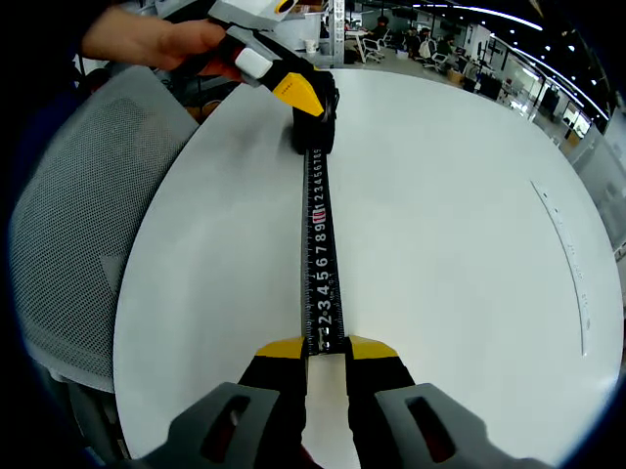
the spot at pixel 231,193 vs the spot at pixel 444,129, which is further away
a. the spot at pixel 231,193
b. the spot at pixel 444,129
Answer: b. the spot at pixel 444,129
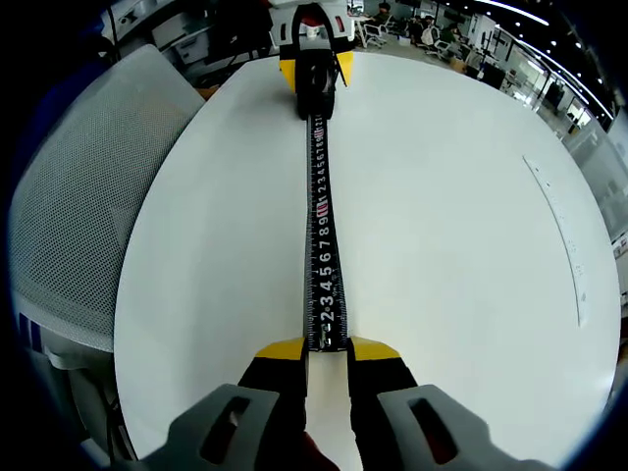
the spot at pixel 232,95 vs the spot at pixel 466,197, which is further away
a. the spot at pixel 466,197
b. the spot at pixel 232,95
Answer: b. the spot at pixel 232,95
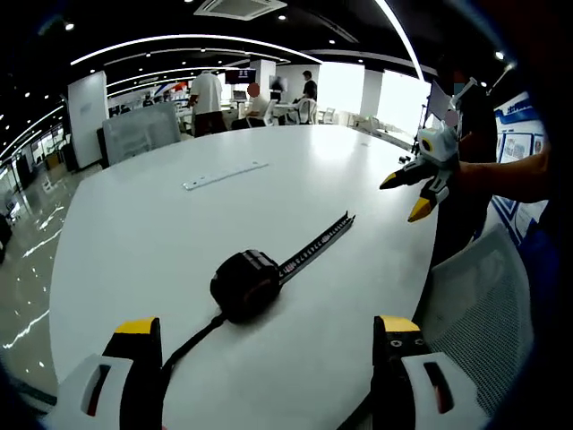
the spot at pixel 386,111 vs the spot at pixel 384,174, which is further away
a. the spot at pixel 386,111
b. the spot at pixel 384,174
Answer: a. the spot at pixel 386,111
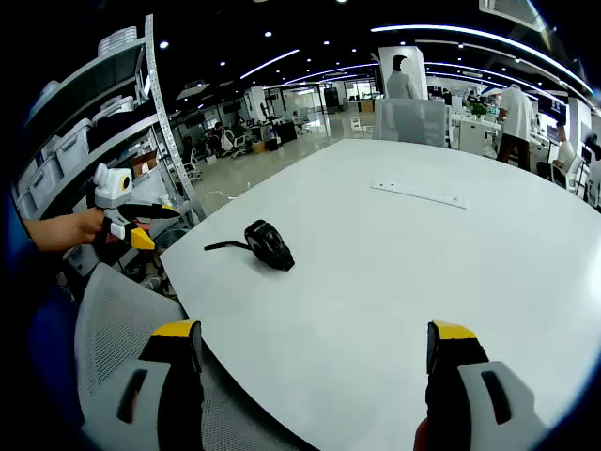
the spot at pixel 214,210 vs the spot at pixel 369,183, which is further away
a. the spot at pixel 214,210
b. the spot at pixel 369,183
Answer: a. the spot at pixel 214,210
